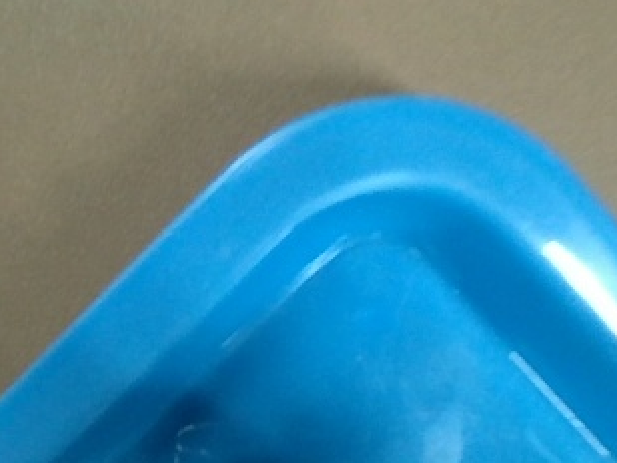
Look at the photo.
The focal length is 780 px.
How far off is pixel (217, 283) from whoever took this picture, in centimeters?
11.8 cm
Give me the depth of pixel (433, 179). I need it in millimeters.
117 mm
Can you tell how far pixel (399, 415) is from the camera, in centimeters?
15.0 cm
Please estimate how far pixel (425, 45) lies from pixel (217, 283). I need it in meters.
0.062 m
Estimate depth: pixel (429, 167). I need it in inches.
4.6 in
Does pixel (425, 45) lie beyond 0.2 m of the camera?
no
